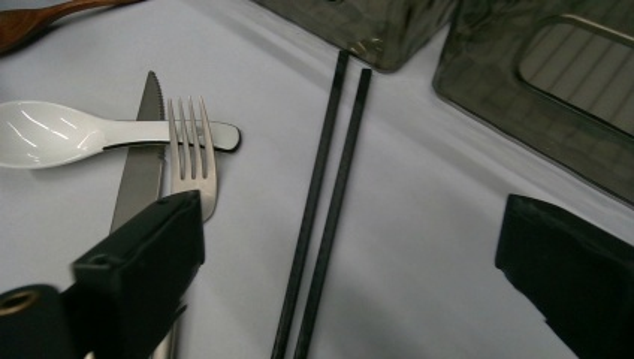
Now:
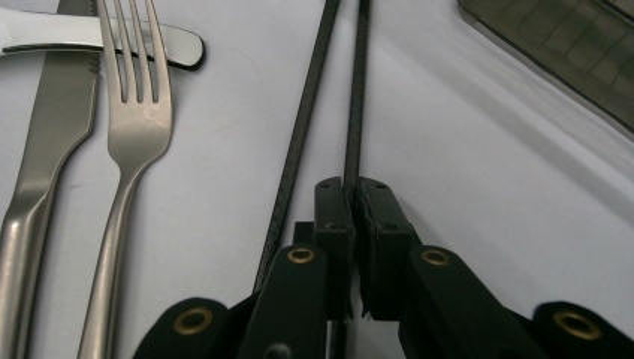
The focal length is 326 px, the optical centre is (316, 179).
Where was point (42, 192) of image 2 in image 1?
hidden
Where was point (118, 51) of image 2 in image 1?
[180, 143]
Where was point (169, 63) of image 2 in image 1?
[215, 149]
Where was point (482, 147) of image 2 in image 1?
[461, 199]
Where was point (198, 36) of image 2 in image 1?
[235, 127]
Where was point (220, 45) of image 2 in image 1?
[251, 132]
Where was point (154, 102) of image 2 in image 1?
[204, 178]
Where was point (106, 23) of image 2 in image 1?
[173, 124]
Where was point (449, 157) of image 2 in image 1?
[434, 209]
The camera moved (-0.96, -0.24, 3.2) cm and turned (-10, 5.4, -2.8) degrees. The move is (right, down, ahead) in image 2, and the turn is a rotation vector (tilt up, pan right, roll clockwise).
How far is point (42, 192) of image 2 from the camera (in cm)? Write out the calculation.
In image 1: hidden, so can't triangulate
Estimated depth ≈ 10.7 cm
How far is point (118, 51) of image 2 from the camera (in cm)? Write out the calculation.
In image 1: (180, 143)
Lens distortion: small
With the camera's turn undone = (180, 143) rotated by (10, -5.4, 2.8) degrees = (140, 72)
Parallax in x = 140 − 118 = 22 px
Pixels from centre = 140 − 316 = -176 px
Depth = (focal length × move right − pixels from centre × move ahead) ÷ parallax = (326 × (-0.96) − (-176) × 3.2) ÷ 22 = (-312.96 − (-563.2)) ÷ 22 = 250.24 ÷ 22 = 11.4 cm
